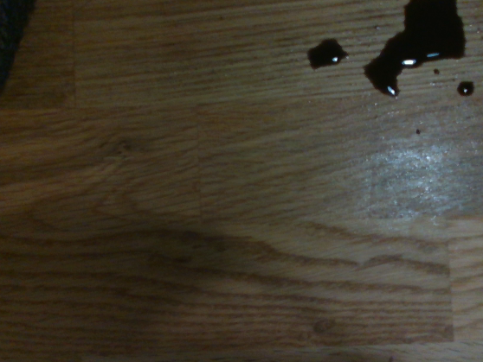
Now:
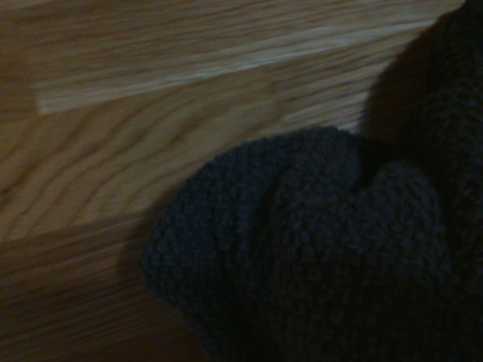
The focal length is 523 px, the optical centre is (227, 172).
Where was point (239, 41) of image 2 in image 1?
out of view
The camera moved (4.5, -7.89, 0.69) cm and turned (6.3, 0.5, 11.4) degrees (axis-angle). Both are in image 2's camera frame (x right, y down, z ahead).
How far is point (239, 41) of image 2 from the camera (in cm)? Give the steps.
Same point in image 1: out of view, so can't triangulate
Estimated depth ≈ 21.8 cm
